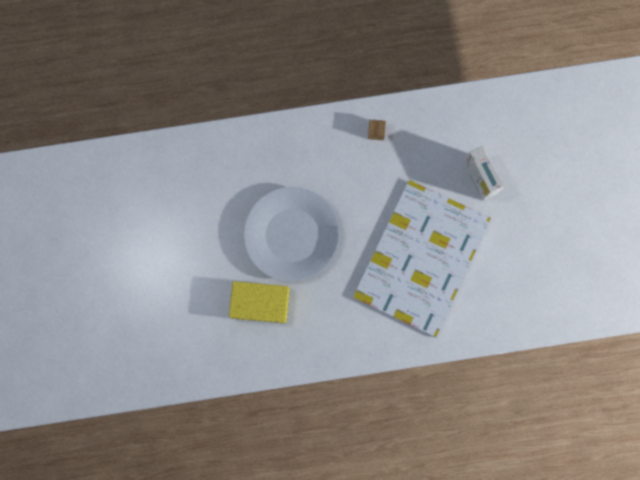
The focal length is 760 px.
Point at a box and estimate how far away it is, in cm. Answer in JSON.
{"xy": [482, 173], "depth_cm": 134.9}
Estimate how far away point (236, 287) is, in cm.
136.2
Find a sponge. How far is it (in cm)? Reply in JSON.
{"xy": [259, 302], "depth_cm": 135.7}
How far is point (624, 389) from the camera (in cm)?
199.4
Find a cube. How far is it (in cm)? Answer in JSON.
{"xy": [376, 129], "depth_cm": 140.3}
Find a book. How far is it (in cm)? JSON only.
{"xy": [422, 258], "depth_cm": 138.6}
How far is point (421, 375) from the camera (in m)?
2.008
